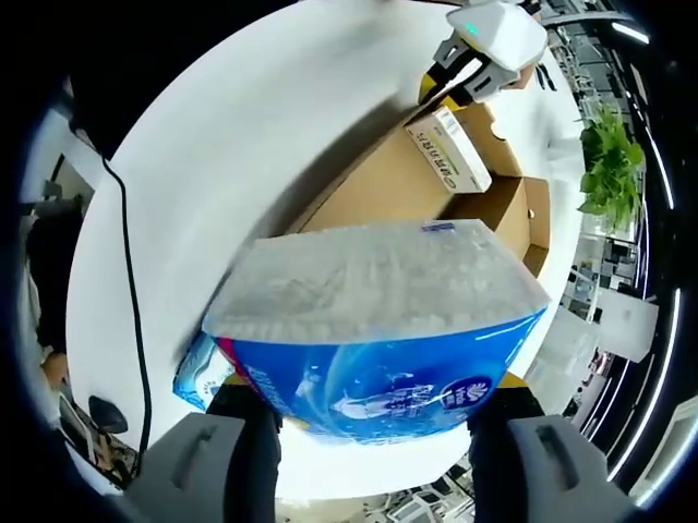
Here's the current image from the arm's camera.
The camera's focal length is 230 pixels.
Input: Distance of the shoe box at (404, 180) from the lens? Roughly is fine.
Output: 27 cm
Input: the depth at the table at (218, 153)? Roughly is fine.
Output: 18 cm
Input: What's the straight distance from the shoe box at (404, 180) over to the surface at (232, 104)? Roughly is fine.
Output: 22 cm
Input: How far off is the table at (218, 153) from the surface at (247, 83)? Roughly is fine.
Output: 9 cm
